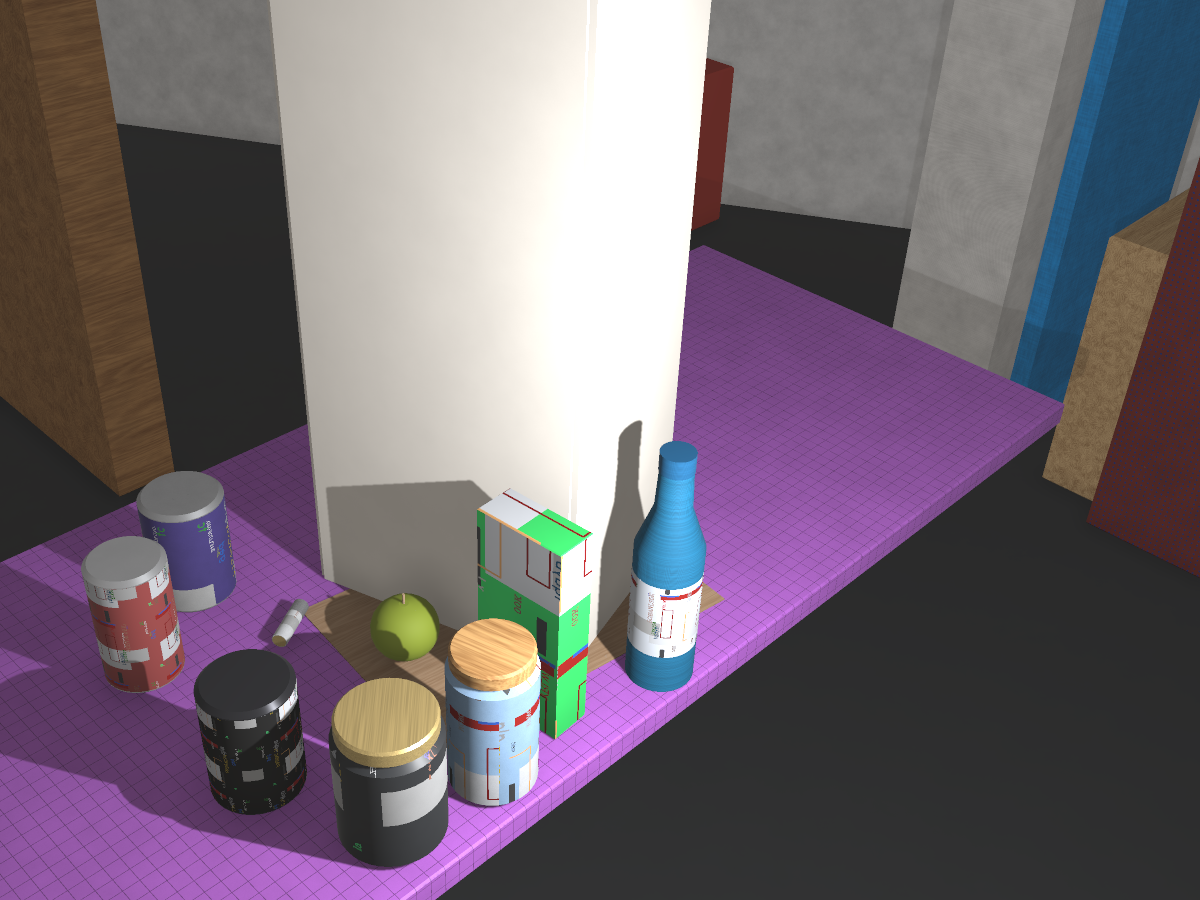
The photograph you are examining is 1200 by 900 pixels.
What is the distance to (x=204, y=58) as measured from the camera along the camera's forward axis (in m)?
3.741

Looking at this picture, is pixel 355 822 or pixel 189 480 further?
pixel 189 480

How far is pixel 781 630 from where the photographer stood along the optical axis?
4.152ft

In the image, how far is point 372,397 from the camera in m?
1.116

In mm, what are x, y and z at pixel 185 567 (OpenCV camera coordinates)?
(-364, 103, 1187)

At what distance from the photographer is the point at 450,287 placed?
1019mm

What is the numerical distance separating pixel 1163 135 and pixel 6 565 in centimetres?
221.3

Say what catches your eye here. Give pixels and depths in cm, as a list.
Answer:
- jar (492, 711): 98.8 cm

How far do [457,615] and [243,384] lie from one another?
172.2cm

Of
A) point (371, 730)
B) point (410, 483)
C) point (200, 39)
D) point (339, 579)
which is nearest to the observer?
point (371, 730)

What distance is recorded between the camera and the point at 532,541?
1.016 metres

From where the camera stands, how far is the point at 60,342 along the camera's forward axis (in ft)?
7.762

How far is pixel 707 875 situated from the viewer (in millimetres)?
1828

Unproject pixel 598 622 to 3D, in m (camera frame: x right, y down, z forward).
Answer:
(-0.001, 0.154, 1.211)

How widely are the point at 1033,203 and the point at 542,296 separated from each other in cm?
189.4

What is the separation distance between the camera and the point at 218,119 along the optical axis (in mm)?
3836

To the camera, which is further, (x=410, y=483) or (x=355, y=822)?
(x=410, y=483)

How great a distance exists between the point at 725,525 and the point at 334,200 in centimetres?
53.8
